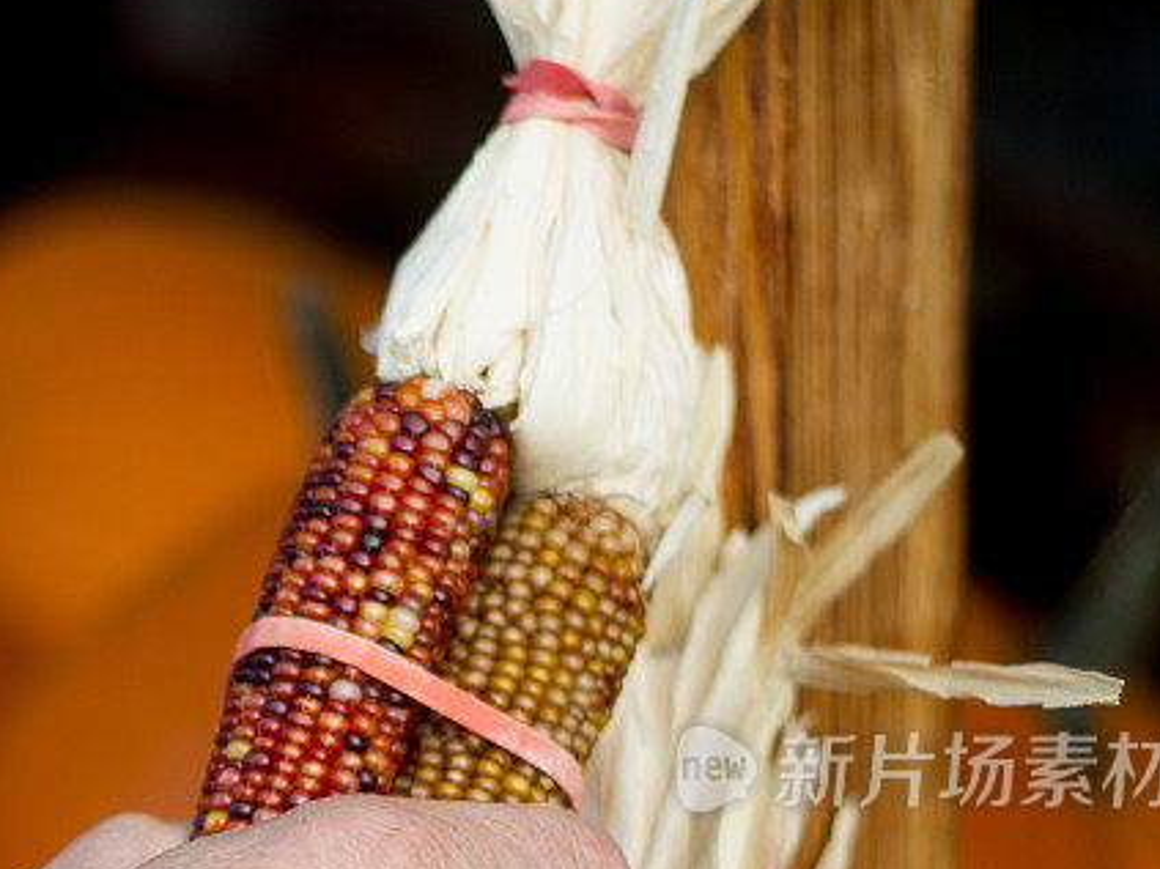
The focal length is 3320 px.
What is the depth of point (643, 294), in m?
0.644
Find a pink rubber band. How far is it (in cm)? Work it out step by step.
Position in the image: (418, 692)
Edges: (261, 618), (580, 768)
Span in the image = √((580 − 261)² + (768 − 618)²) = 353 px
Physical span ≈ 6.6 cm
Distance from the camera = focal length × physical span ÷ span in the image = 3320 × 6.6 ÷ 353 = 62.1 cm
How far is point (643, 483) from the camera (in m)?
0.648
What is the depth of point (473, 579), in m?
0.637
